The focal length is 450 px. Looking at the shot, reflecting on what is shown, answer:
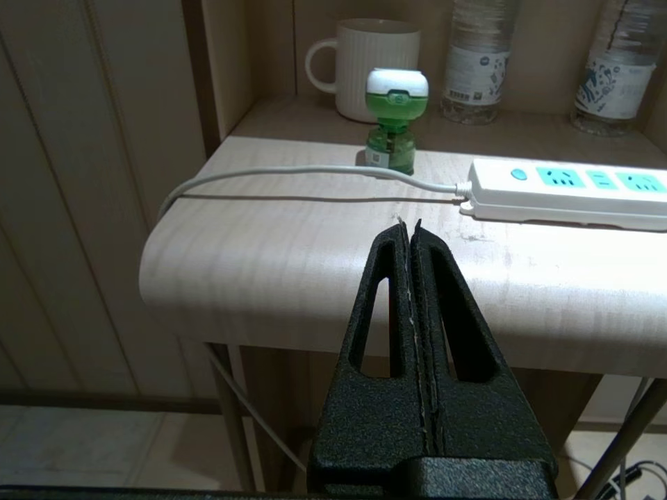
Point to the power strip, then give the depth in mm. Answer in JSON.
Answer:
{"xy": [577, 194], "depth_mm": 298}

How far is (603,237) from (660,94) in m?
0.273

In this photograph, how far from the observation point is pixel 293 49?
50.8 centimetres

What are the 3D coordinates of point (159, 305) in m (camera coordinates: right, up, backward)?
(-0.112, -0.036, -0.297)

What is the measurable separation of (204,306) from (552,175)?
260mm

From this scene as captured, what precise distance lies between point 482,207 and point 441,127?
6.94 inches

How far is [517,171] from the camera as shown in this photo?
1.048 ft

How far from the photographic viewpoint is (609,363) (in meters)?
0.267

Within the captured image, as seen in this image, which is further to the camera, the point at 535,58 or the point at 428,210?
the point at 535,58

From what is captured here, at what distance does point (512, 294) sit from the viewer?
0.857 ft

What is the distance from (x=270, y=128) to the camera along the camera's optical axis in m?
0.445

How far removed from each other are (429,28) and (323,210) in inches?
11.04

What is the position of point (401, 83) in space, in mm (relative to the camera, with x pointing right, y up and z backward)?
(51, 123, -326)

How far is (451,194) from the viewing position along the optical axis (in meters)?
0.343

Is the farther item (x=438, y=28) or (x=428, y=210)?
(x=438, y=28)

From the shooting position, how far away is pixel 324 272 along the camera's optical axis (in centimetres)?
28.1

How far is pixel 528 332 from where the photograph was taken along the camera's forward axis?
0.857 ft

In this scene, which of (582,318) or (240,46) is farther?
(240,46)
